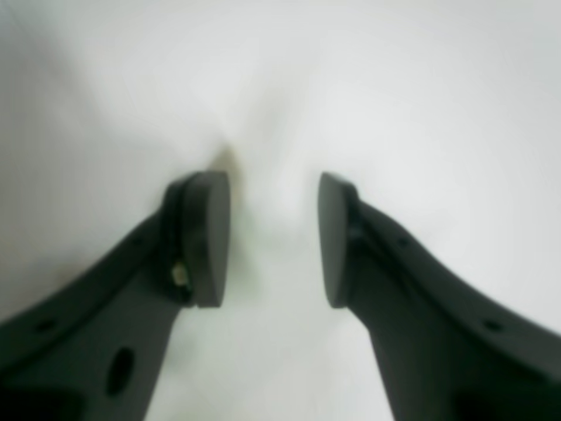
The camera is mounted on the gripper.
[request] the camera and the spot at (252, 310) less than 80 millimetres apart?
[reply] nope
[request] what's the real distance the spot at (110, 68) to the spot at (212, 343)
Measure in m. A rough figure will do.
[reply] roughly 0.15 metres
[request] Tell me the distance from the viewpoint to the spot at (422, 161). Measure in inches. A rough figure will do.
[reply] roughly 8 inches
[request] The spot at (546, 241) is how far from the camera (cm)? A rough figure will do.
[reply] roughly 22 centimetres
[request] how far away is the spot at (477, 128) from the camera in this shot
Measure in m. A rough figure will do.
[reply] roughly 0.21 metres
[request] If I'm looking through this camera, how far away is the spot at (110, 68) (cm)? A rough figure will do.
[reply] roughly 16 centimetres
